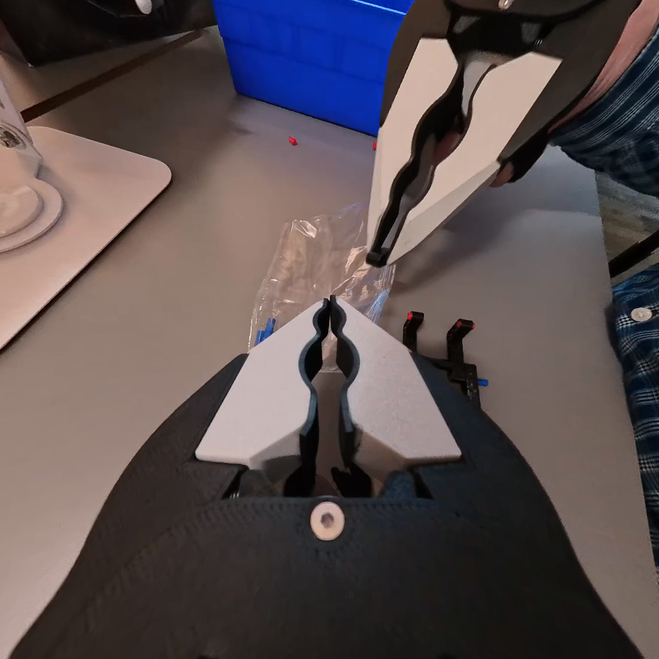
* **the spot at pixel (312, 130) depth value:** 12.7 in.
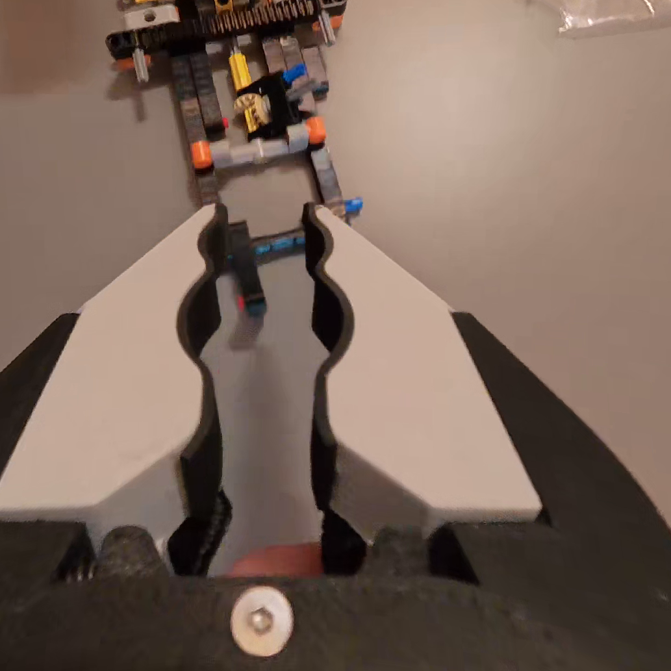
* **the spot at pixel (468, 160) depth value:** 8.7 in.
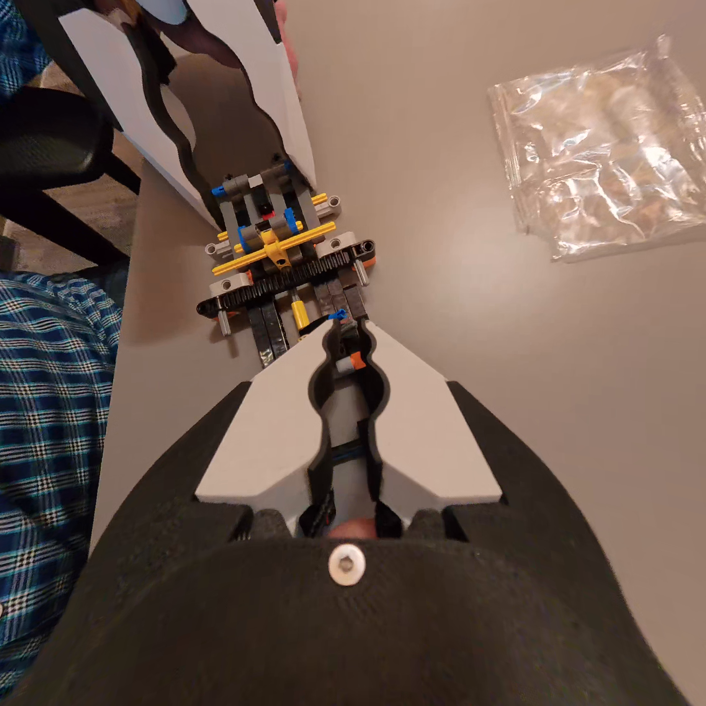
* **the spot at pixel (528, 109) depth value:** 6.9 in.
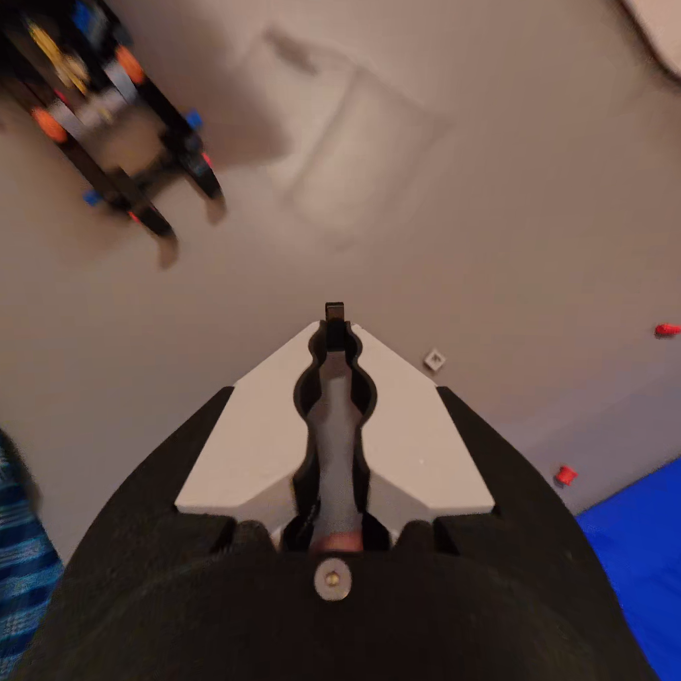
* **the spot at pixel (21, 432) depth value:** 6.6 in.
